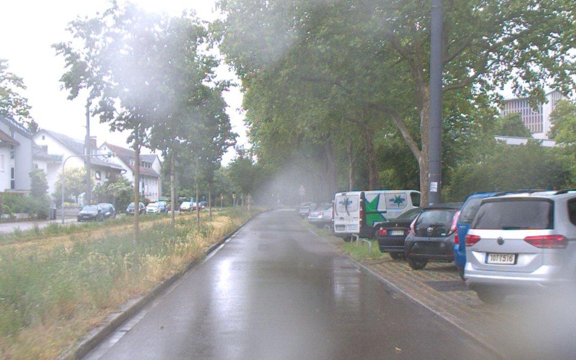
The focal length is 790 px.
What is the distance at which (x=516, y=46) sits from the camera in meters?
30.5

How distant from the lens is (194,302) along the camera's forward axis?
12073 mm

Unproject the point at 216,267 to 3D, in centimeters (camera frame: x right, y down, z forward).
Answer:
(-170, 198, 1877)

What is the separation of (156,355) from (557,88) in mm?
22407

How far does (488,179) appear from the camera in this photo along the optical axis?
32.2 m

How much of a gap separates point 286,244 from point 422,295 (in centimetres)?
1687

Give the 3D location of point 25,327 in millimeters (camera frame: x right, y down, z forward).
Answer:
(-2560, 1372, 7648)

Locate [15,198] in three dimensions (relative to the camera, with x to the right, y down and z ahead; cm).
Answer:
(-2333, 152, 6751)

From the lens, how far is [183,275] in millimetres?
15841

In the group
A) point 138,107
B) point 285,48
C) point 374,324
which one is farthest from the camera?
point 285,48

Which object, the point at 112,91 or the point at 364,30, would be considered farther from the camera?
the point at 364,30

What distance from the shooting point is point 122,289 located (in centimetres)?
1171

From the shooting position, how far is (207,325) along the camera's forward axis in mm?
9851

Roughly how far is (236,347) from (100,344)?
57.5 inches

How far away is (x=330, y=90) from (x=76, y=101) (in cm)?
1572

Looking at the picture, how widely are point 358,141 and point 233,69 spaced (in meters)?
18.4

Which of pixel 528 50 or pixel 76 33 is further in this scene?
pixel 528 50

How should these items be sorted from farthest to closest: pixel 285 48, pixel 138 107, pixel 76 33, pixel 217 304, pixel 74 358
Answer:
1. pixel 285 48
2. pixel 76 33
3. pixel 138 107
4. pixel 217 304
5. pixel 74 358

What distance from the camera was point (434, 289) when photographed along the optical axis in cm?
1400

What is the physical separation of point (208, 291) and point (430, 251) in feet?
19.1

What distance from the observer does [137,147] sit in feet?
56.8

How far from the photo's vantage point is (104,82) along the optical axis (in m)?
17.2

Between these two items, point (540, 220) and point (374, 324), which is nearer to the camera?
point (374, 324)
